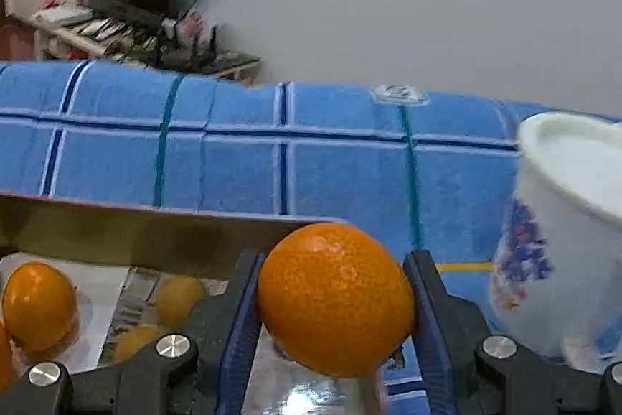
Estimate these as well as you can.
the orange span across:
3.9 centimeters
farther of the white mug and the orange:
The white mug
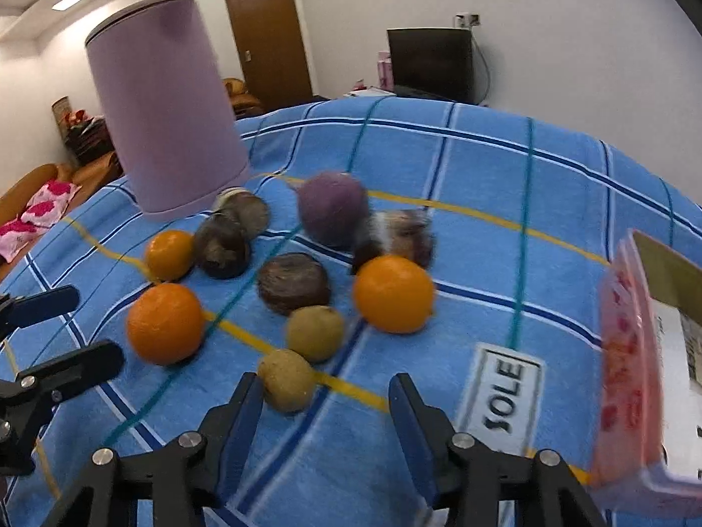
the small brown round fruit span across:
2.6 centimeters
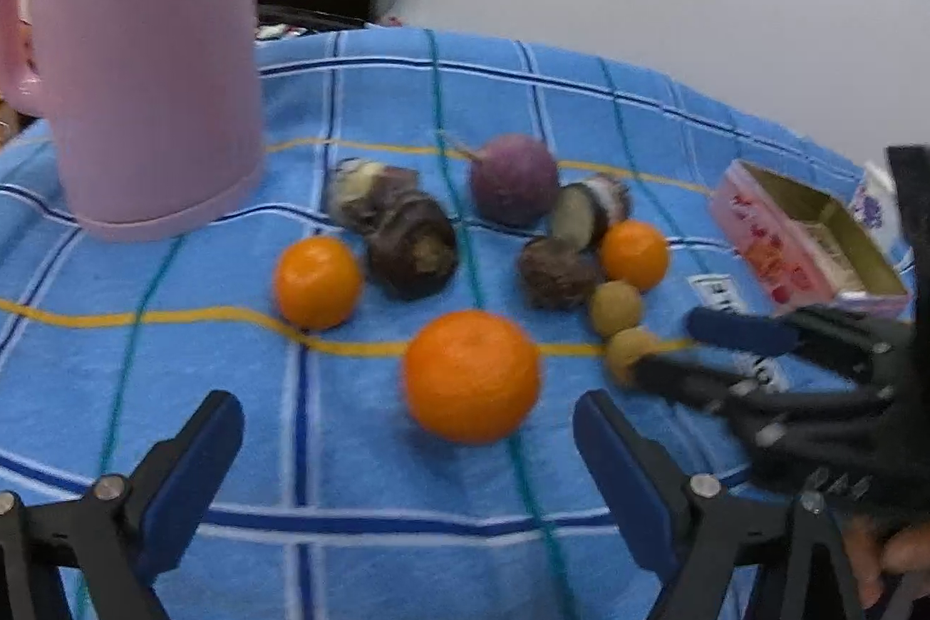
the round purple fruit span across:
4.8 centimeters
